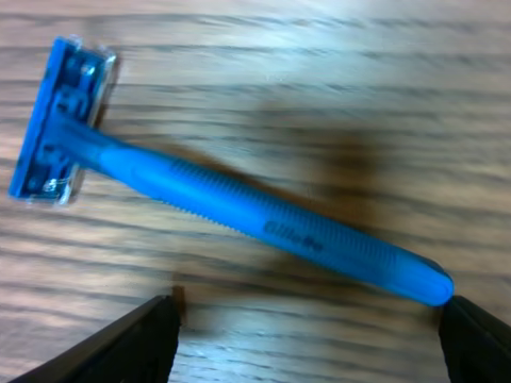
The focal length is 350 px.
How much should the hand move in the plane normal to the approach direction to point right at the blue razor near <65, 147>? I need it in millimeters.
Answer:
61 to the left, then 45 up
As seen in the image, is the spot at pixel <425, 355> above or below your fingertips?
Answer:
below
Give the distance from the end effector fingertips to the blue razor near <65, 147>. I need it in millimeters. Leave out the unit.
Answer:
77
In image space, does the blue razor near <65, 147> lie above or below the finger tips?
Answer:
above
